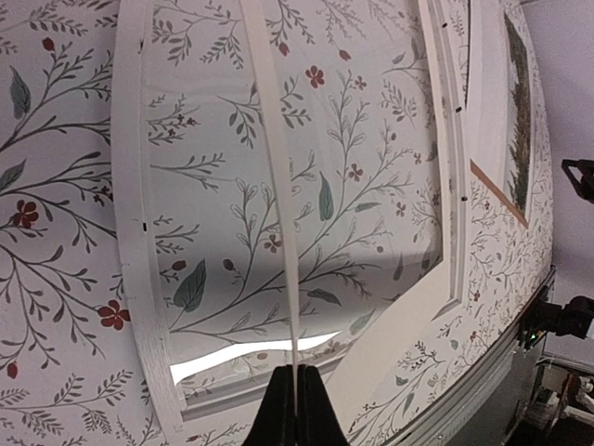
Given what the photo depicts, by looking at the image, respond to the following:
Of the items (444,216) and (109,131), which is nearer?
(109,131)

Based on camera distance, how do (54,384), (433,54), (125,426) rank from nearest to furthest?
(54,384), (125,426), (433,54)

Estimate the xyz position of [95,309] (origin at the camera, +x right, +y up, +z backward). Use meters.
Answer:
(-0.112, -0.051, -0.149)

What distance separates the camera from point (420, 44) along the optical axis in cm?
28.3

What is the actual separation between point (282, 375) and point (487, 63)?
496mm

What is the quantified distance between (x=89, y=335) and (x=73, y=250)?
0.050 m

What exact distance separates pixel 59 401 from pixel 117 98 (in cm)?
18.1

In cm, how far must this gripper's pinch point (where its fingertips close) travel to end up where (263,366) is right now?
12.7

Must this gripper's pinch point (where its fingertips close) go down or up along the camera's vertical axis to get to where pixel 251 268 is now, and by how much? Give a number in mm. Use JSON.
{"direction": "up", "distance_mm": 20}

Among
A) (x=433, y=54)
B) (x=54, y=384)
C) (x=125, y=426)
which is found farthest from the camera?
(x=433, y=54)

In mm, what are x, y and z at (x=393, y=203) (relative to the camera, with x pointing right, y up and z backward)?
(87, 13, -265)

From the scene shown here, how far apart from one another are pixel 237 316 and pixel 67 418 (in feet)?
0.447

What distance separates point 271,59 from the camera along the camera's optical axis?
0.197 m

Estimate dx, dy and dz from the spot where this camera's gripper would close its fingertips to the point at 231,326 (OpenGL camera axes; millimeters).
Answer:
(-41, -18, -100)

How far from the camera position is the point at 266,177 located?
201 mm

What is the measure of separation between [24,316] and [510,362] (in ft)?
2.436

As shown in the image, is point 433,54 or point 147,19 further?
point 433,54

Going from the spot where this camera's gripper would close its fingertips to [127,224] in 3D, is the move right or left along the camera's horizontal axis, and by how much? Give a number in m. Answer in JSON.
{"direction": "left", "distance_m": 0.085}

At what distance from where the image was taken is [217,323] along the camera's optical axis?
0.188 meters

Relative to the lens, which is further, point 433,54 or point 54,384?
point 433,54

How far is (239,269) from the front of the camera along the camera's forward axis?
195 mm

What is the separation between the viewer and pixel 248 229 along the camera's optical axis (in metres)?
0.196

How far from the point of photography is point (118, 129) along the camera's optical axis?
141 millimetres

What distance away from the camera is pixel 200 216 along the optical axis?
7.09 inches

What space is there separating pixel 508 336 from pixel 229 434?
1.733ft

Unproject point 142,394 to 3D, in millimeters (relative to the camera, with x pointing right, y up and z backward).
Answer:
(-96, -111, -163)

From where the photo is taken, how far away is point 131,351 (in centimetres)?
16.0
